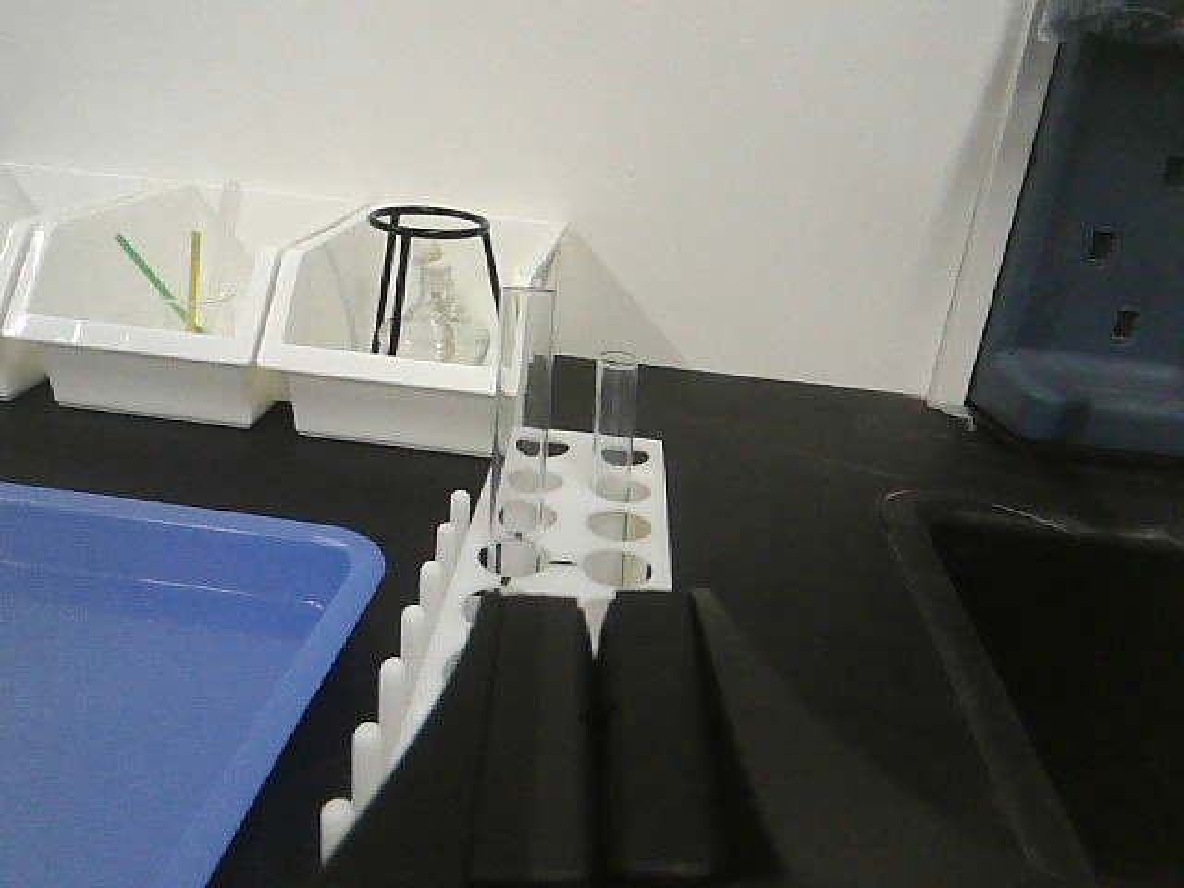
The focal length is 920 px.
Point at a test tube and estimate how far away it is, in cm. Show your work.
Location: (615, 365)
Edge pixels: (612, 500), (617, 352)
Span in the image = sqrt((617 - 612)**2 + (500 - 352)**2) = 148 px
Physical span ~ 5.6 cm
Distance from the camera = focal length * physical span / span in the image = 920 * 5.6 / 148 = 34.8 cm
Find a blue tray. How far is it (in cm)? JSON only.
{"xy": [174, 633], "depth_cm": 39.7}
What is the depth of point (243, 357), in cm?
54.7
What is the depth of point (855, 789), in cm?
7.5
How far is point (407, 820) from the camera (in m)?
0.072
